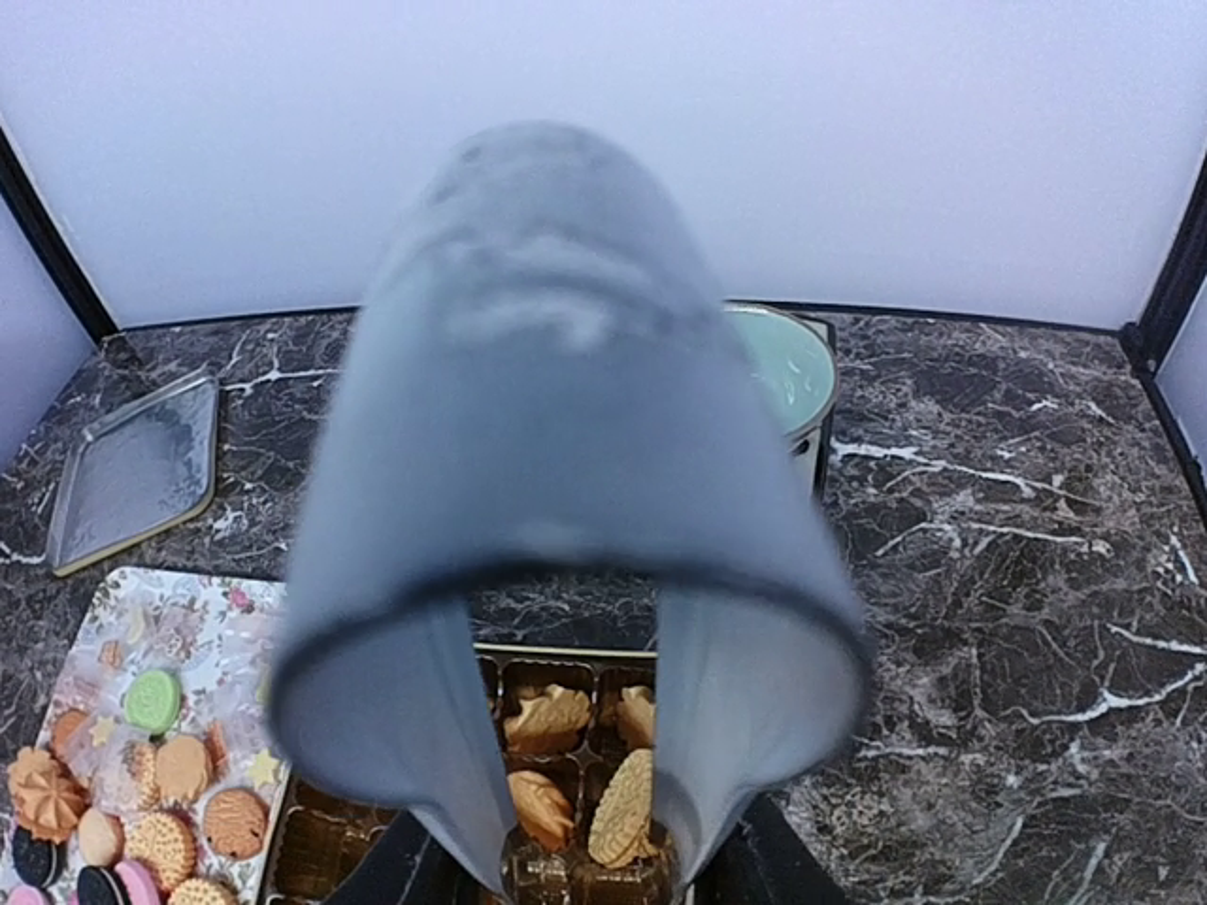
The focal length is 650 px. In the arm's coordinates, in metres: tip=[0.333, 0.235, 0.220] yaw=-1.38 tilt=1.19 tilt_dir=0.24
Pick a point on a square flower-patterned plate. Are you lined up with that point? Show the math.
Square flower-patterned plate: at (195, 626)
Where the gripper would land if it went straight down: (638, 870)
Error right in the image ≈ -0.286 m
Error up in the image ≈ 0.136 m
Image right, in the arm's axes = (cos(yaw), sin(yaw)) = (cos(-1.38), sin(-1.38)) = (0.190, -0.982)
Image up, in the arm's axes = (-sin(yaw), cos(yaw)) = (0.982, 0.190)
Move = error right · image right + error up · image up = -0.286 · (0.190, -0.982) + 0.136 · (0.982, 0.190) = (0.079, 0.307) m
New position = tip + move = (0.333, 0.235) + (0.079, 0.307) = (0.412, 0.542) m
Length of the move = √(0.079² + 0.307²) = 0.317 m
Lined up (within 0.02 m)? 0.317 ≥ 0.02, so no
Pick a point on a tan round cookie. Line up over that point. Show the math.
Tan round cookie: at (236, 819)
Where the gripper would land if it went straight down: (638, 870)
Error right in the image ≈ -0.212 m
Error up in the image ≈ 0.014 m
Image right, in the arm's axes = (cos(yaw), sin(yaw)) = (cos(-1.38), sin(-1.38)) = (0.190, -0.982)
Image up, in the arm's axes = (-sin(yaw), cos(yaw)) = (0.982, 0.190)
Move = error right · image right + error up · image up = -0.212 · (0.190, -0.982) + 0.014 · (0.982, 0.190) = (-0.027, 0.211) m
New position = tip + move = (0.333, 0.235) + (-0.027, 0.211) = (0.306, 0.446) m
Length of the move = √((-0.027)² + 0.211²) = 0.213 m
Already lined up (within 0.02 m)? 0.213 ≥ 0.02, so no
